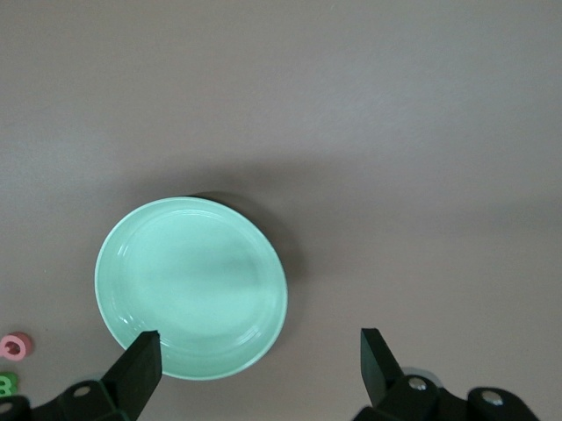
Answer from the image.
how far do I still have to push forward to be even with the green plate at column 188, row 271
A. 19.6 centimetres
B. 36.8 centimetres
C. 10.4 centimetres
A

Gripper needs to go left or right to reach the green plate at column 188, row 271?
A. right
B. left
B

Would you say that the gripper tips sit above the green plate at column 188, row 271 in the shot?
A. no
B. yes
A

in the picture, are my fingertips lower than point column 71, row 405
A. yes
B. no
B

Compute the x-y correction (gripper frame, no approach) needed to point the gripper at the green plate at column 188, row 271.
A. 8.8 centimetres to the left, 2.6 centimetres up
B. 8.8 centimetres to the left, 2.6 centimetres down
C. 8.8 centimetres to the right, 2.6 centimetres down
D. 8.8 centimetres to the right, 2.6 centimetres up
B

